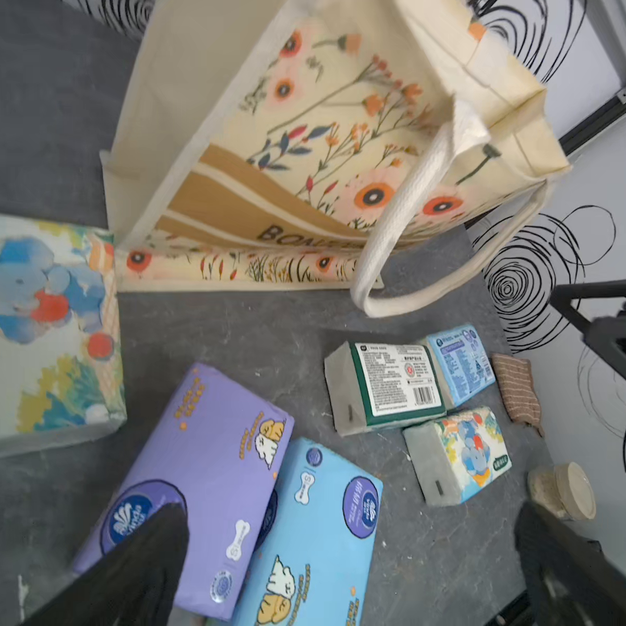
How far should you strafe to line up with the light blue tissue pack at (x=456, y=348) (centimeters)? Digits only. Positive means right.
15.0
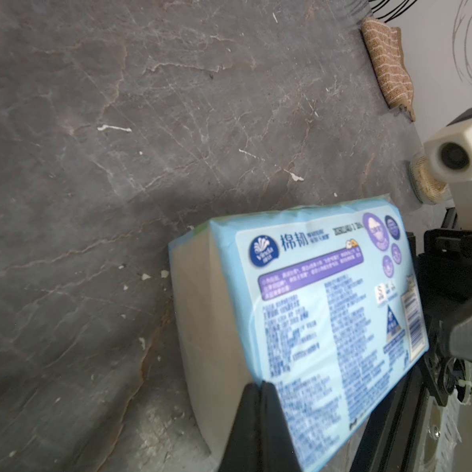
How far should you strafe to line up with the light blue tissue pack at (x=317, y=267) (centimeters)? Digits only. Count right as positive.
2.4
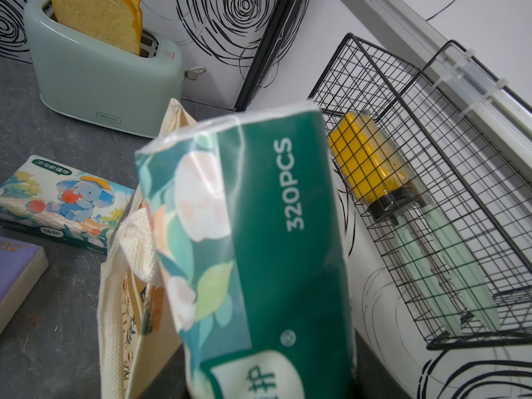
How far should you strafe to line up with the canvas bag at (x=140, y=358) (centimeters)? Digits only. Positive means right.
-7.0
